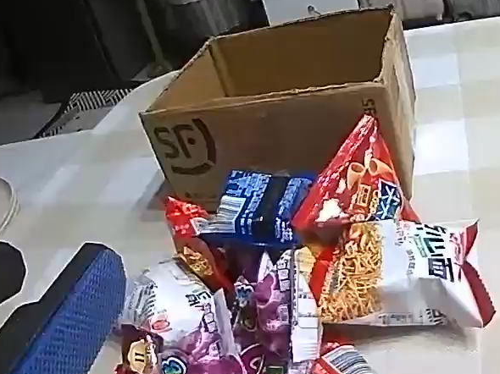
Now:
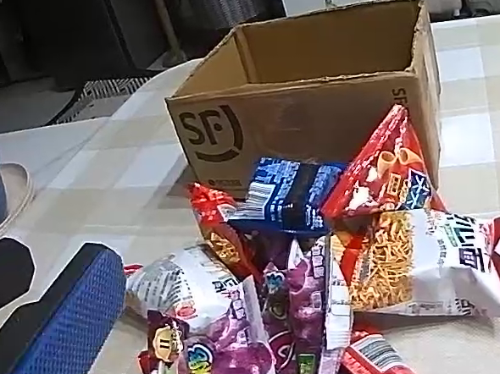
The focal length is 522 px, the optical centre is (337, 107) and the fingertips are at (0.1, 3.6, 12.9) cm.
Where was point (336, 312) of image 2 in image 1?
[303, 325]
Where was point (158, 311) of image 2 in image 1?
[133, 325]
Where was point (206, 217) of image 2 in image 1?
[179, 231]
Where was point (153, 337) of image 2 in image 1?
[128, 350]
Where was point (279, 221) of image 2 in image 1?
[249, 234]
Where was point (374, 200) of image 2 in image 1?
[343, 211]
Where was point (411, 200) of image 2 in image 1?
[381, 210]
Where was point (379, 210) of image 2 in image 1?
[349, 221]
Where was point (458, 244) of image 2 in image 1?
[428, 254]
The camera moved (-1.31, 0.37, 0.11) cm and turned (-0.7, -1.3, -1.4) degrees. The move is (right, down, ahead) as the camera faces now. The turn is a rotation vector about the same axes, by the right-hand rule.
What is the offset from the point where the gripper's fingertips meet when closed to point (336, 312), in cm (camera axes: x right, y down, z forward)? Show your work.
Match in image 1: (303, 325)
Lens distortion: too large to triangulate
Depth: about 23.6 cm
Right of the camera: about -0.1 cm
Down from the camera: about 9.8 cm
From the fingertips = (right, down, depth) - fingertips = (-0.1, 9.8, 23.6) - (0.1, 3.6, 12.9) = (-0.2, 6.2, 10.7) cm
Between the fingers? no
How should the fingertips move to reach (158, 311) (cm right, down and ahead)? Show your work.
Match in image 1: (133, 325)
Lens distortion: too large to triangulate
Depth: about 28.1 cm
Right of the camera: about -10.6 cm
Down from the camera: about 12.2 cm
From the fingertips = (right, down, depth) - fingertips = (-10.6, 12.2, 28.1) - (0.1, 3.6, 12.9) = (-10.7, 8.6, 15.2) cm
Between the fingers? no
